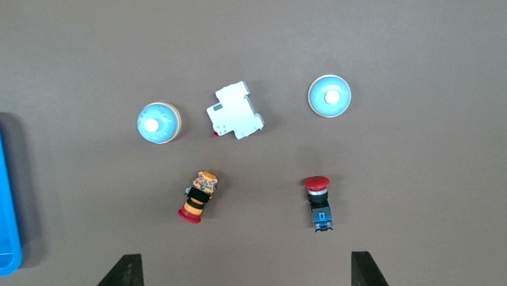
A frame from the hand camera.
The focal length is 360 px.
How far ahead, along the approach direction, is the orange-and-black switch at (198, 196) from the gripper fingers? I'd say 37 cm.
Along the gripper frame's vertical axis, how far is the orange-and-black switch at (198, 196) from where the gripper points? You'd move 9 cm down.
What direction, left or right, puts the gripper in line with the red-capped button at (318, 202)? From what I can see, right.
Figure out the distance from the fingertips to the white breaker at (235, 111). The white breaker at (235, 111) is 36 cm away.
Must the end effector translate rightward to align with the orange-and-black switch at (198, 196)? No
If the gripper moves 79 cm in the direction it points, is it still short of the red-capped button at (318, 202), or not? No
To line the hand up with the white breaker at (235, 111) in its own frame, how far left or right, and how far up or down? To line the gripper up with the white breaker at (235, 111) in its own frame, it should move 4 cm left and 5 cm up.
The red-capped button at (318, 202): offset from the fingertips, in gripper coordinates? It's 9 cm right, 9 cm down and 36 cm forward.
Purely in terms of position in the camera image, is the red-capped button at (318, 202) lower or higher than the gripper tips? In the camera image, the red-capped button at (318, 202) appears higher than the gripper tips.
